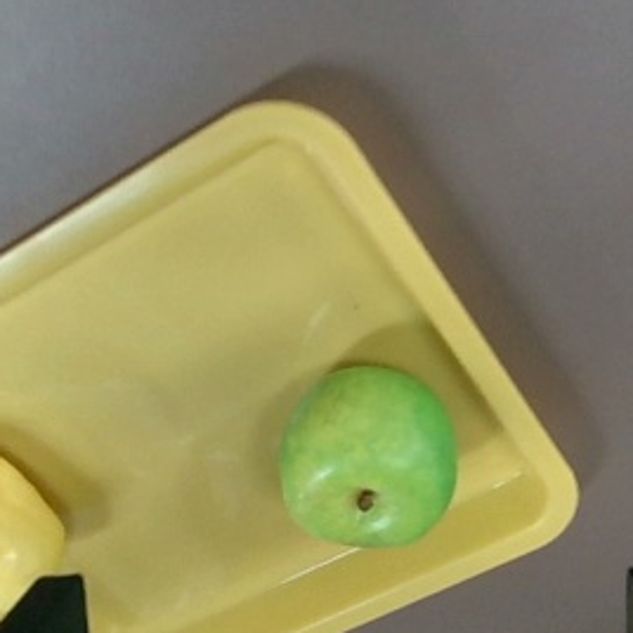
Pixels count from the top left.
The real-world width of the green apple located at (369,442) is close to 0.078 meters.
In camera coordinates, the green apple located at (369,442) has a depth of 0.385 meters.
